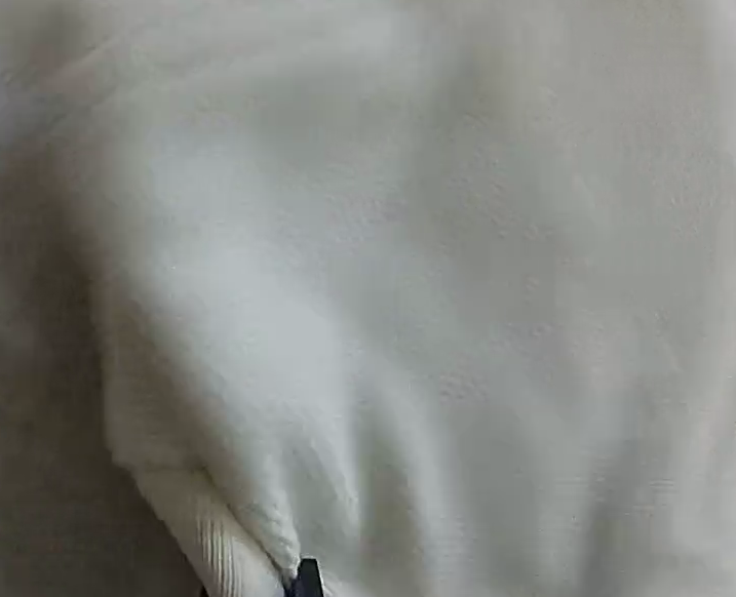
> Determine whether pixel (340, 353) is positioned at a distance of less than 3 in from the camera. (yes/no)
no
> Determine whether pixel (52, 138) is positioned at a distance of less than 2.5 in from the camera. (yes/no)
no
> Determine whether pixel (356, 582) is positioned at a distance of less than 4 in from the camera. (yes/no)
no
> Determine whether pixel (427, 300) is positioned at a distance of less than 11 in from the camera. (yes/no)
yes
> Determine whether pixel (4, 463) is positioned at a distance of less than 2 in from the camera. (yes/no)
no
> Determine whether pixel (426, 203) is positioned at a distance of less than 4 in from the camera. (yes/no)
no
